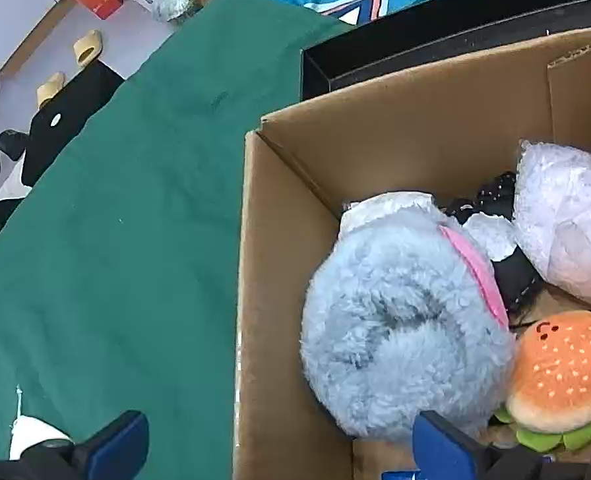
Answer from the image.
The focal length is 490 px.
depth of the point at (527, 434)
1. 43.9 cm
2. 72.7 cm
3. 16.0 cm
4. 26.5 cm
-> 3
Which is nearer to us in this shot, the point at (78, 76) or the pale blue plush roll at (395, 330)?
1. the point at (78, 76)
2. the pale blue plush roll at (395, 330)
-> 2
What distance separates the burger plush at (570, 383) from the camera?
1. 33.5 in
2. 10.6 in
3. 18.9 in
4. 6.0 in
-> 4
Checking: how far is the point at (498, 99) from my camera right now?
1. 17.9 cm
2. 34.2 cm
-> 1
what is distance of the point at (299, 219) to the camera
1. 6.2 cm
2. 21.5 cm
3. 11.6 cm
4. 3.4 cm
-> 2
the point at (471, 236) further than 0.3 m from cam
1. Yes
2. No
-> 2
